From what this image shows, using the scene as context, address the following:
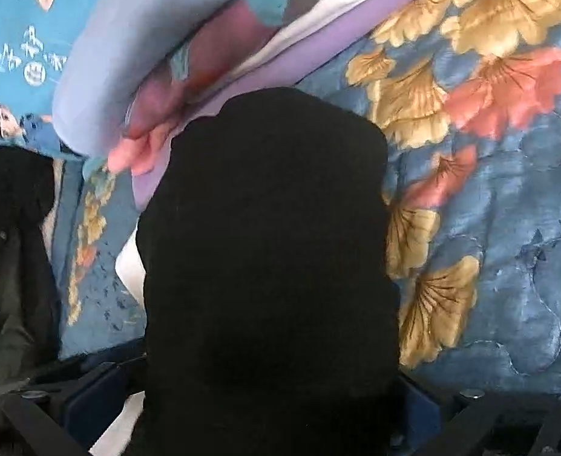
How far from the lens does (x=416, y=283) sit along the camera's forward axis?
0.493 ft

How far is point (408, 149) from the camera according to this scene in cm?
17.1

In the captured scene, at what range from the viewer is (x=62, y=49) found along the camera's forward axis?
49.5cm

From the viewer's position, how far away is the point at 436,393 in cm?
9.3

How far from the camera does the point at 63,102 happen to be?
33.9cm

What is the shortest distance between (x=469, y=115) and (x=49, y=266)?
69.1cm

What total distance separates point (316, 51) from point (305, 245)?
0.131m

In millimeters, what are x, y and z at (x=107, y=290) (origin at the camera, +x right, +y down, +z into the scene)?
(-202, 72, 497)

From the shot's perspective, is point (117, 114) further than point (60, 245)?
No

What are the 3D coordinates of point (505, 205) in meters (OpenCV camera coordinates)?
(0.073, -0.008, 0.133)

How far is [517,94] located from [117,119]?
28.7cm

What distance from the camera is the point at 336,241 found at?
0.440 feet

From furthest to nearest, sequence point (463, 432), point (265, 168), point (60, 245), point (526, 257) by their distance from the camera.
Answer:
1. point (60, 245)
2. point (265, 168)
3. point (526, 257)
4. point (463, 432)

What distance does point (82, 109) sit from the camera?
1.049 ft

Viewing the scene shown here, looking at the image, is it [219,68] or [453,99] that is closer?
[453,99]

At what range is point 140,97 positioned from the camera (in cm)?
29.3

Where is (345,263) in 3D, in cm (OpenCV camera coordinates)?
(1.9, 1.1, 13.3)

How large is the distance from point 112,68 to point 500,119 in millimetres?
233

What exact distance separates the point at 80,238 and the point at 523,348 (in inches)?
24.93

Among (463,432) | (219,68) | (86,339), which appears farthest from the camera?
(86,339)

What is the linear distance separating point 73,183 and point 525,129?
73.1 cm

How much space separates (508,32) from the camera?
0.145 meters

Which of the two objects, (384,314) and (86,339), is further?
(86,339)
